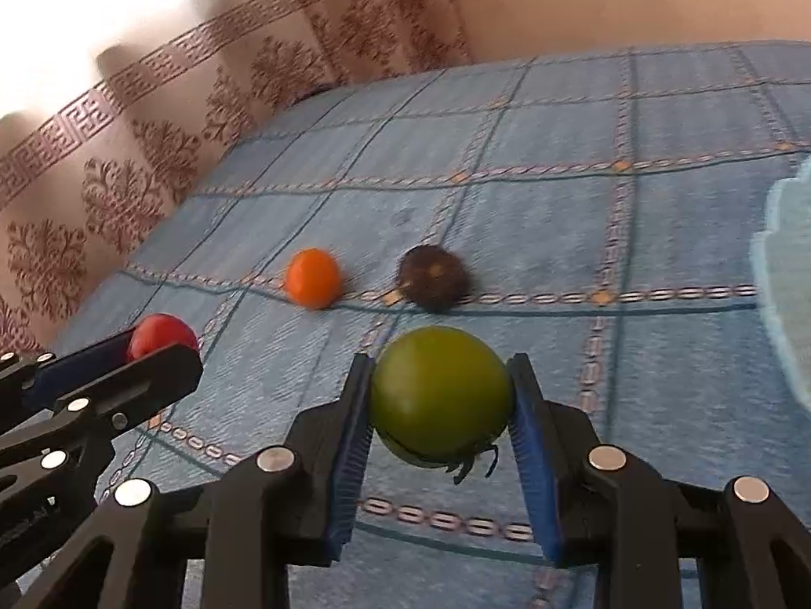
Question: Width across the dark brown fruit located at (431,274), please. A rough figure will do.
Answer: roughly 0.04 metres

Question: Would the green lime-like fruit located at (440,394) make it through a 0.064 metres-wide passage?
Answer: yes

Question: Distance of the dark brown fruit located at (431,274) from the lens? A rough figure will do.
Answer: About 0.27 metres.

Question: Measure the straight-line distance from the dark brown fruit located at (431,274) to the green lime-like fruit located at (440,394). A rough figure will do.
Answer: It's about 0.17 metres.

